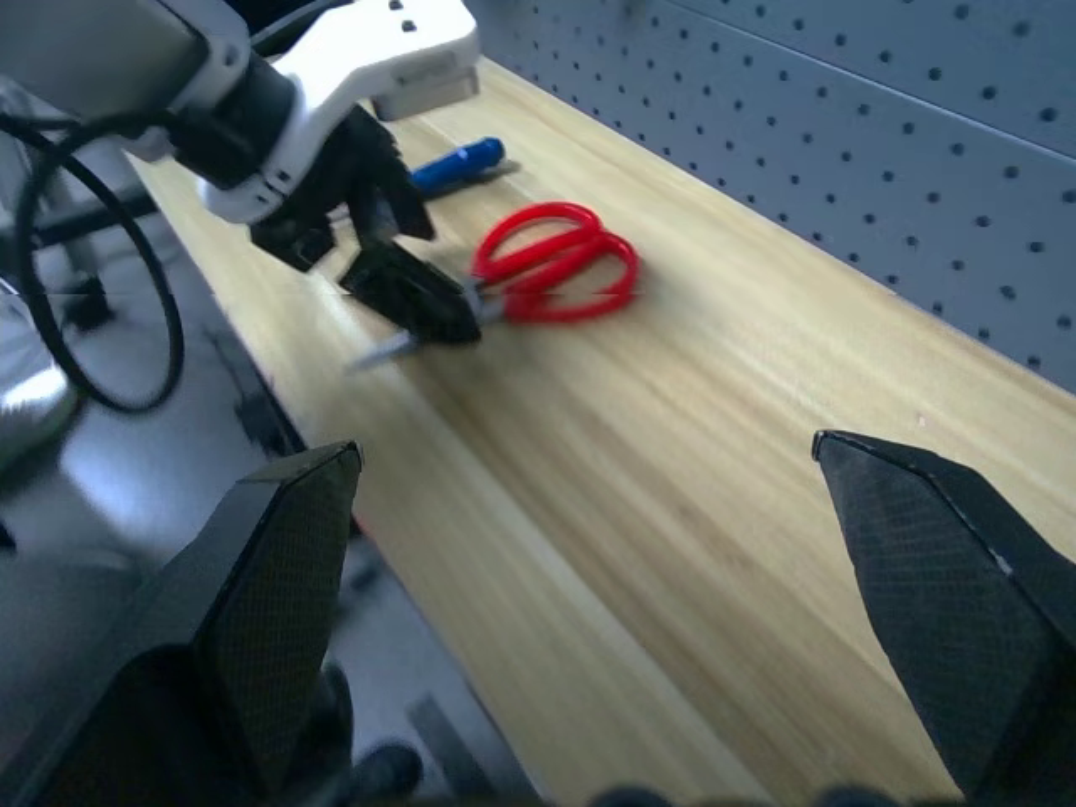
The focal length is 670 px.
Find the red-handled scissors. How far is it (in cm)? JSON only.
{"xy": [528, 276], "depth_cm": 36.8}
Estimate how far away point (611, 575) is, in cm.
25.0
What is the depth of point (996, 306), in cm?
30.8
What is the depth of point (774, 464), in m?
0.279
